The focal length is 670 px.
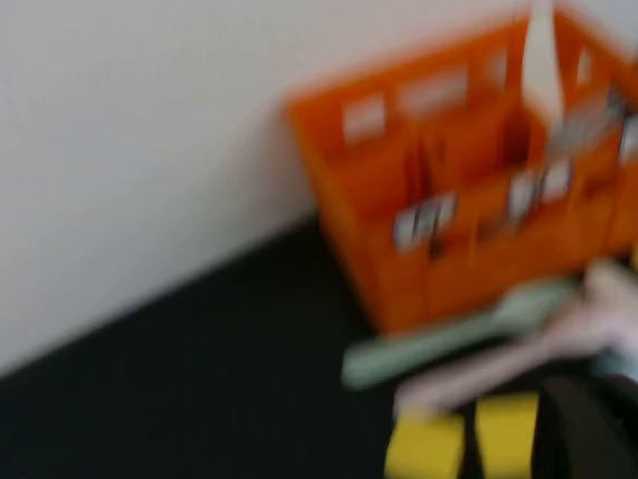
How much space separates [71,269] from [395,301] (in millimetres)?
218

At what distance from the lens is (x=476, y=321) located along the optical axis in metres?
0.42

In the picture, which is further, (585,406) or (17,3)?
(17,3)

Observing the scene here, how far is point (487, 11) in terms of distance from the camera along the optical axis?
469mm

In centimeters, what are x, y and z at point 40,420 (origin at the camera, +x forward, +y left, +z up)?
(44.6, 18.4, -12.0)

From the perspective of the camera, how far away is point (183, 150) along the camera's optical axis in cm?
43.1

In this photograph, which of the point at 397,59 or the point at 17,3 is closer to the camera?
the point at 17,3

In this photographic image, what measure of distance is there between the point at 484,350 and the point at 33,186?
28.7cm

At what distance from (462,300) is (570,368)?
0.07m

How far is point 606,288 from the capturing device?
41.6 centimetres

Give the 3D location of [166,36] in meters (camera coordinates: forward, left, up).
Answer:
(0.376, 0.084, 0.112)

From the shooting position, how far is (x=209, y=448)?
411 mm

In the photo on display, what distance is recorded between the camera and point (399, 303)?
404 mm

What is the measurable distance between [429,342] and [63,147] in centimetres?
24.8

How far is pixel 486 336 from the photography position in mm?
415

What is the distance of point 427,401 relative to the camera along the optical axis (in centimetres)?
39.2

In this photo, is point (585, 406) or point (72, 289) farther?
point (72, 289)

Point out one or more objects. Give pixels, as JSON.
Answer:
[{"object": "holder", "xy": [475, 236]}]
